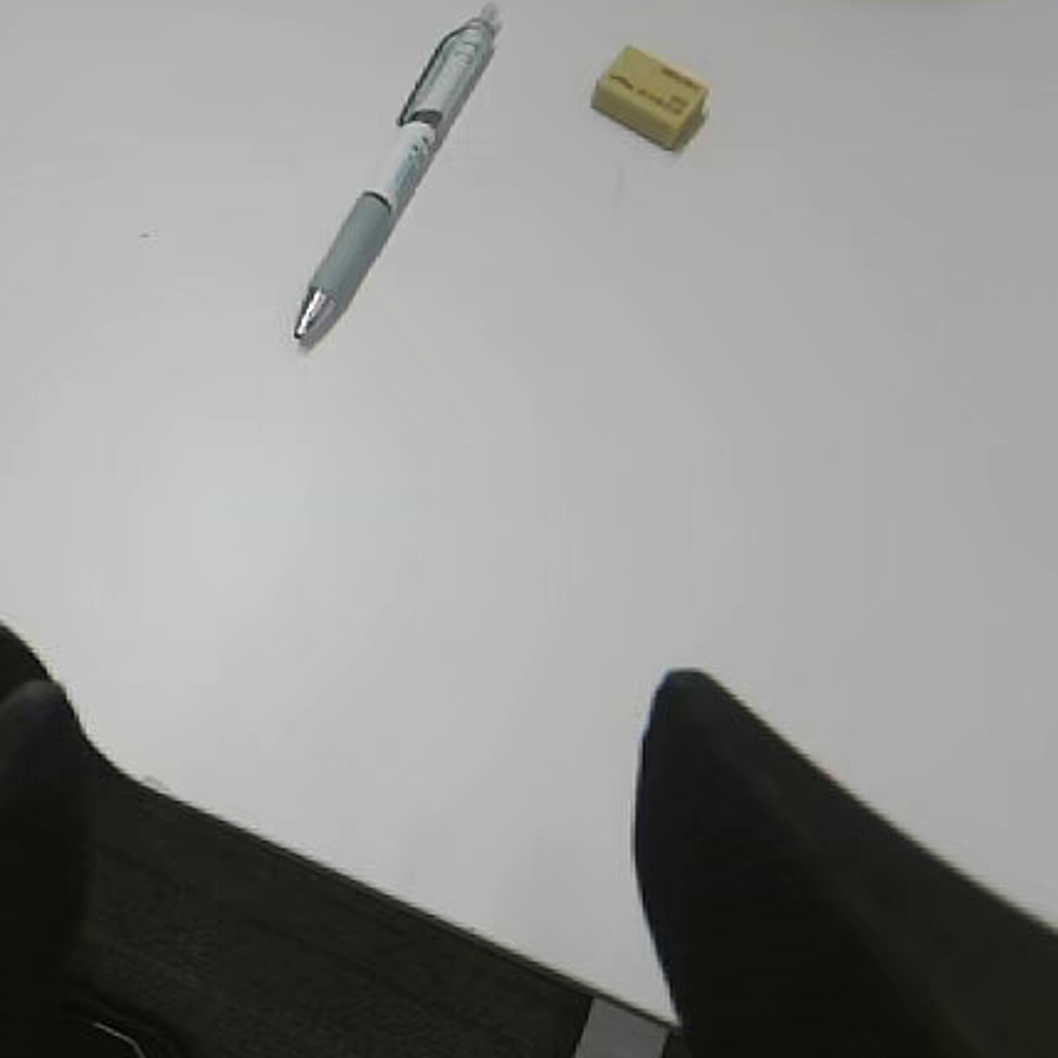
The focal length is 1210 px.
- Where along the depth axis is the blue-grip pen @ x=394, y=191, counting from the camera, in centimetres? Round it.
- 38 cm
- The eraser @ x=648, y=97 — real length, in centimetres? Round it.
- 4 cm
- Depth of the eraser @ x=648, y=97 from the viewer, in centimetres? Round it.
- 40 cm
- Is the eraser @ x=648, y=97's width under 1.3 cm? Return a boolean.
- false
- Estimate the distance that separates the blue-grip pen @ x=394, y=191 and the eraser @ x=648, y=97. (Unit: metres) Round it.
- 0.09 m
